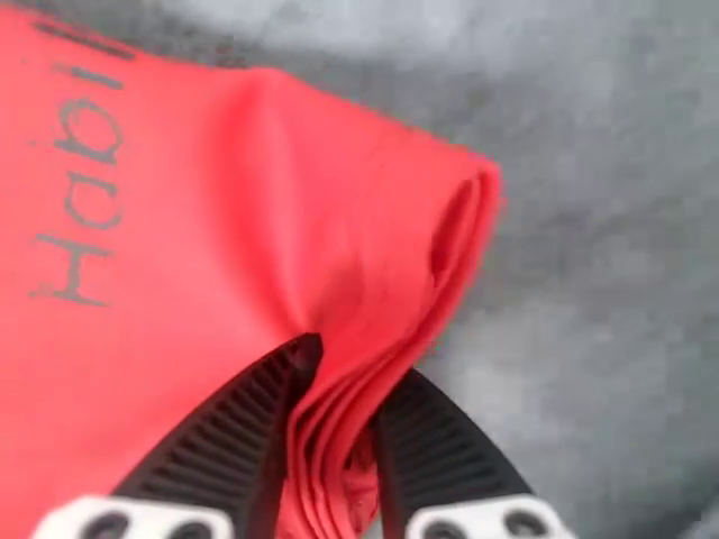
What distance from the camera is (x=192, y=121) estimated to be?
0.367 feet

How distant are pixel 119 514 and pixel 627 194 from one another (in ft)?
0.411

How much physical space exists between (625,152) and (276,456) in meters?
0.105

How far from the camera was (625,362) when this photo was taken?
143 millimetres

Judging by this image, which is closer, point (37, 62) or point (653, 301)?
point (37, 62)

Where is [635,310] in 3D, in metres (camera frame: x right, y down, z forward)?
(0.072, 0.011, 0.137)

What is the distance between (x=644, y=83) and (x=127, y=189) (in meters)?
0.121

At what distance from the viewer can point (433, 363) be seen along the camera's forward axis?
5.64 inches

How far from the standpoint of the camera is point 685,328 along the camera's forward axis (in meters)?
0.139

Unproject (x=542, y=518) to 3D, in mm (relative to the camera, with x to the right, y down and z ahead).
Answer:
(25, 37, 75)

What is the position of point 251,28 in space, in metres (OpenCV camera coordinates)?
(-0.027, -0.054, 0.113)

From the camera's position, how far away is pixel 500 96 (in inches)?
4.64

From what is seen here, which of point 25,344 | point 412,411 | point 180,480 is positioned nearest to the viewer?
point 180,480

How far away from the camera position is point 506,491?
0.269 ft

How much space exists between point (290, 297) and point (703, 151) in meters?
0.106

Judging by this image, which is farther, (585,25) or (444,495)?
(585,25)

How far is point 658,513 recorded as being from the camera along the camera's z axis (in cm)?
16.3

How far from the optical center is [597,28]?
0.370 ft

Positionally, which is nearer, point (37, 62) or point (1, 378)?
point (37, 62)

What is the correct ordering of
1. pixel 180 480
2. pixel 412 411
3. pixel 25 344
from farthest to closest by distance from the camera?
pixel 25 344 > pixel 412 411 > pixel 180 480

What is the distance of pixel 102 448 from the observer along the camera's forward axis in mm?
140

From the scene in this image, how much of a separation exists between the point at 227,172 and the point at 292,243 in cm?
2.2
